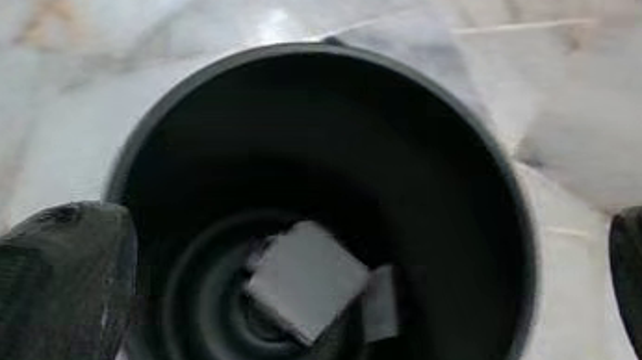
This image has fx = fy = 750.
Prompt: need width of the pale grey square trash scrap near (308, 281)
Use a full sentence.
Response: To fit around the pale grey square trash scrap near (308, 281), the fingers should spread 9.8 cm.

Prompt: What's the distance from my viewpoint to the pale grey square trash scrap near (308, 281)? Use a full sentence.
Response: Relative to the camera, the pale grey square trash scrap near (308, 281) sits at a depth of 75.2 cm.

